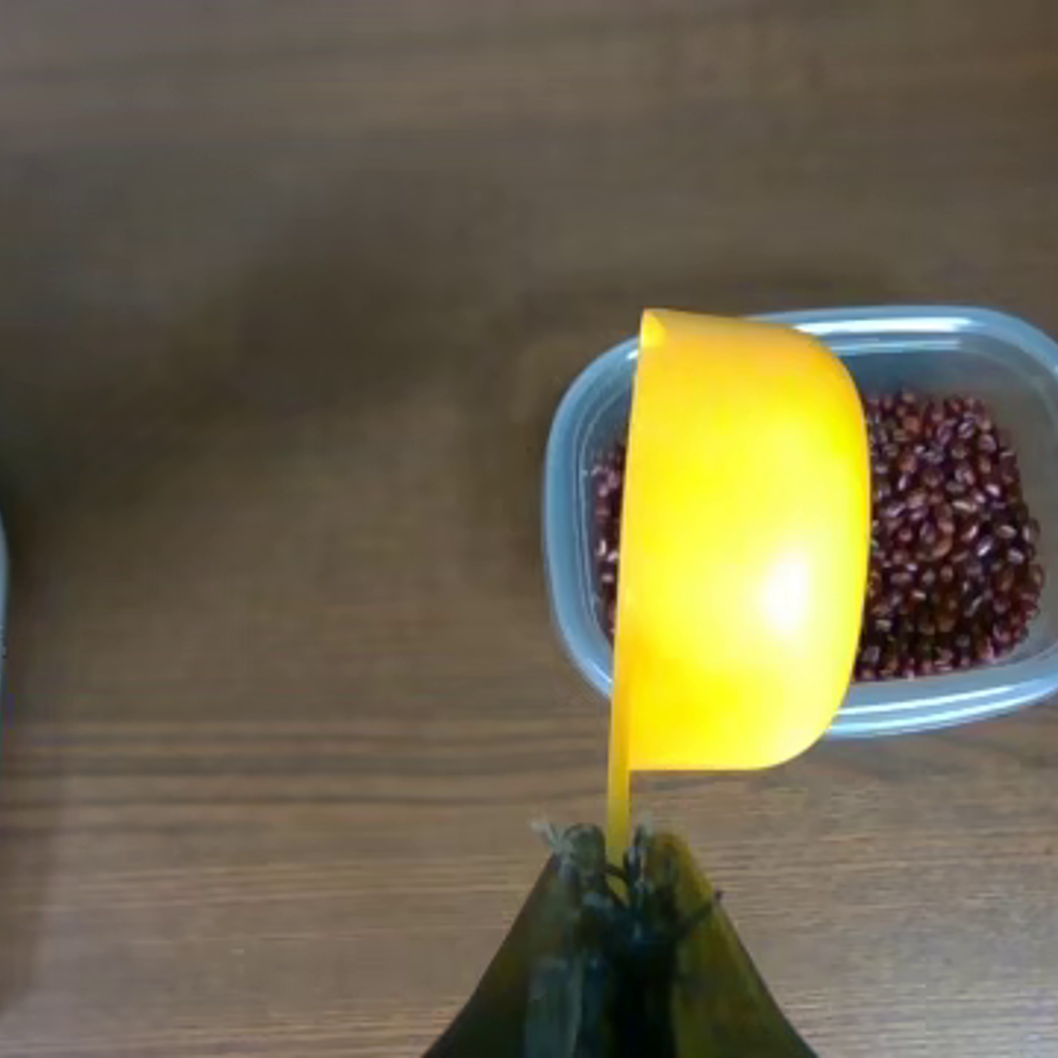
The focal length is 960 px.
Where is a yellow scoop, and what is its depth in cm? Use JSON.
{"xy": [745, 465], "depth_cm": 9.8}
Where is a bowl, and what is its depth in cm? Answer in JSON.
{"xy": [933, 351], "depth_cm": 29.0}
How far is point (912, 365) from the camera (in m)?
0.297
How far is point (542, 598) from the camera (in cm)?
33.9
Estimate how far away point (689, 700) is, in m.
0.101
